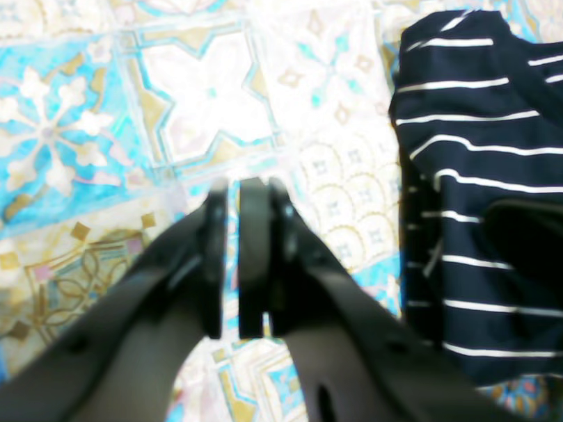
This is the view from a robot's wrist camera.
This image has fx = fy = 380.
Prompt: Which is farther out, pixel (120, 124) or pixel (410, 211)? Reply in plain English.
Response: My answer is pixel (410, 211).

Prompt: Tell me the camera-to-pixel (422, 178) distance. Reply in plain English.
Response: I'd estimate 27.5 cm.

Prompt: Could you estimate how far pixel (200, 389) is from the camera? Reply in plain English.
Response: Pixel (200, 389) sits about 19.9 cm away.

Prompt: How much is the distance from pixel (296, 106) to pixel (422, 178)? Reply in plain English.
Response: approx 10.3 cm

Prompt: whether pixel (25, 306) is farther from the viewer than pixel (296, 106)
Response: nope

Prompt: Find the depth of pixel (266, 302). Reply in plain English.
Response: It's 9.9 cm away.

